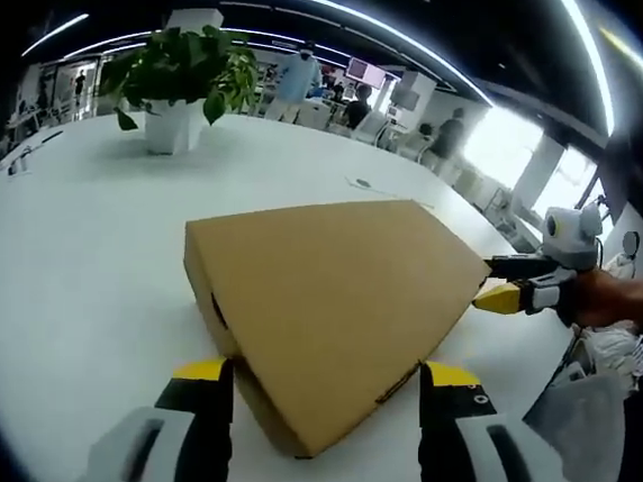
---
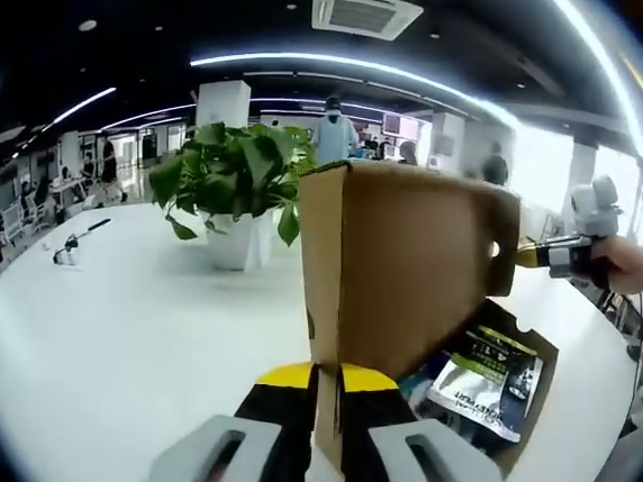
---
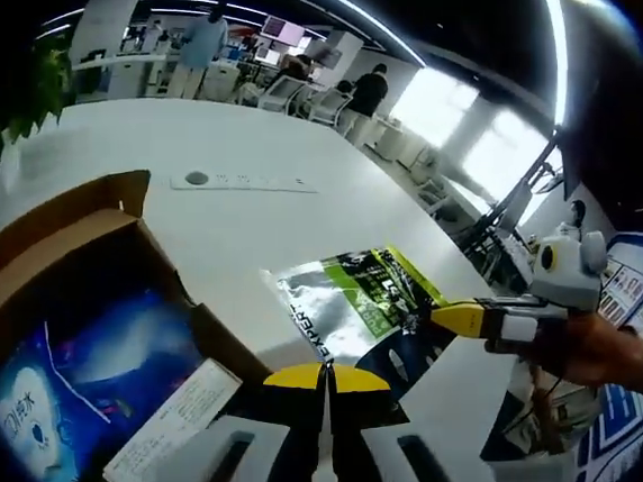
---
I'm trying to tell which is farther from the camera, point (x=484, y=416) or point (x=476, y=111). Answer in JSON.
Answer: {"result": "point (x=476, y=111)"}
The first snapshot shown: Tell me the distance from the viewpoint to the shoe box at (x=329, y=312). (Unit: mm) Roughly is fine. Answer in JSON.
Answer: {"result_mm": 120}
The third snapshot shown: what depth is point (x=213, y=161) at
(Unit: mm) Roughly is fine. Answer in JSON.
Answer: {"result_mm": 405}
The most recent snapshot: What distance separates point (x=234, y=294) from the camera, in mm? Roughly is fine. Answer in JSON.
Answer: {"result_mm": 240}
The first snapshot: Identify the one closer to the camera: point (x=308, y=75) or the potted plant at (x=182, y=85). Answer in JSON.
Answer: {"result": "potted plant at (x=182, y=85)"}
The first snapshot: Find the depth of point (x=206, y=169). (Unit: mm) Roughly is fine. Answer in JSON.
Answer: {"result_mm": 399}
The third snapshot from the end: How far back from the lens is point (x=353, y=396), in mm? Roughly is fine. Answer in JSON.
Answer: {"result_mm": 88}
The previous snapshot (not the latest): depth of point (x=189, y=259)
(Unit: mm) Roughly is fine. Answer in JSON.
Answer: {"result_mm": 470}
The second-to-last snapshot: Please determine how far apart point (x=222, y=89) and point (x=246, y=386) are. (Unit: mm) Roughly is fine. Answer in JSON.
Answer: {"result_mm": 5168}
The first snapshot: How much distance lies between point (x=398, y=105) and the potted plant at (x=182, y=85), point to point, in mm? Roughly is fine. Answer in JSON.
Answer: {"result_mm": 3461}
